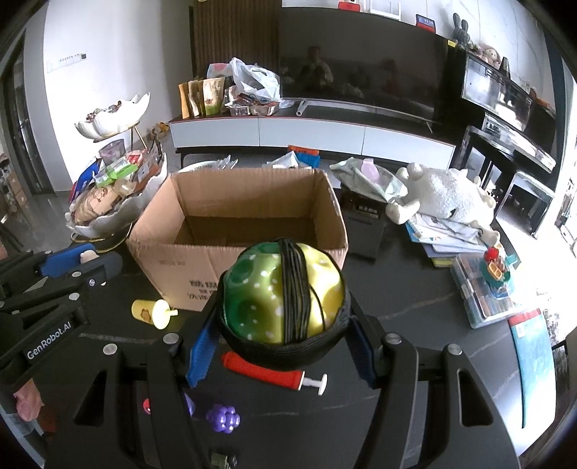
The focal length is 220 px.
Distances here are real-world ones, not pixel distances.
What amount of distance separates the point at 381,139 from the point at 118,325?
1.443 metres

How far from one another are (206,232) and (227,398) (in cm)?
26.4

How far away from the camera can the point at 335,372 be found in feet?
0.792

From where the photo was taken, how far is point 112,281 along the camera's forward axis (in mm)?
331

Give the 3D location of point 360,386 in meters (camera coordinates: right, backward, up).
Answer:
(0.099, -0.224, -0.193)

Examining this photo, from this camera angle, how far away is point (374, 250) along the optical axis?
14.71 inches

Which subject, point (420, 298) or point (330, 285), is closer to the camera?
point (330, 285)

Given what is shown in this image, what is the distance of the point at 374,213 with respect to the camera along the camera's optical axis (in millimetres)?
440

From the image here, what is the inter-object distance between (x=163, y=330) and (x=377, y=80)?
1.661 meters

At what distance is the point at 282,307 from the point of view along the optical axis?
0.076m

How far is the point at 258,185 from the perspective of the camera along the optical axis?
1.003 ft

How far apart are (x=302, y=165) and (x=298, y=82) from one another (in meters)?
1.217

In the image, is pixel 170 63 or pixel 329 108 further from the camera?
pixel 170 63

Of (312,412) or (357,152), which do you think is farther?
(357,152)

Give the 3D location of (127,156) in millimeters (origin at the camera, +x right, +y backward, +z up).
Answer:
(-377, -416, 193)

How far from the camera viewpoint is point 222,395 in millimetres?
218

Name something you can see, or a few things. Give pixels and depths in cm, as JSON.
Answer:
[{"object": "green-yellow ball", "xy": [255, 294], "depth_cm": 7.7}]

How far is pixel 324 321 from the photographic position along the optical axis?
3.05 inches
